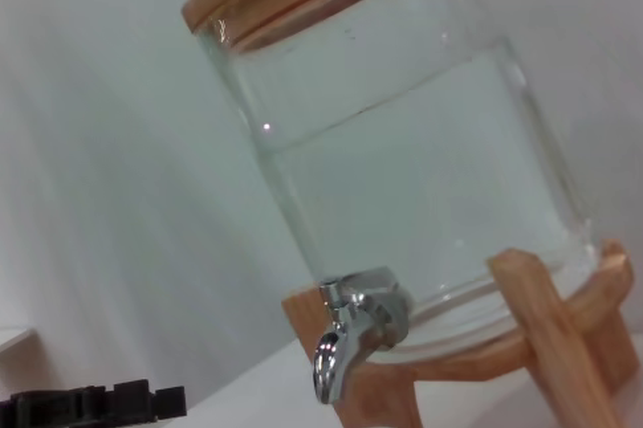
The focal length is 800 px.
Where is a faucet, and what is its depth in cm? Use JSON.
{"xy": [369, 306], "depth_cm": 40.6}
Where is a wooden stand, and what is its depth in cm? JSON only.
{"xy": [573, 343], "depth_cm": 36.2}
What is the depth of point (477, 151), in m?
0.391
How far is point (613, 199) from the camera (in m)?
0.554
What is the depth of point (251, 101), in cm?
42.1
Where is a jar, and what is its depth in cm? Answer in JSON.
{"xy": [411, 160], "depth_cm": 39.6}
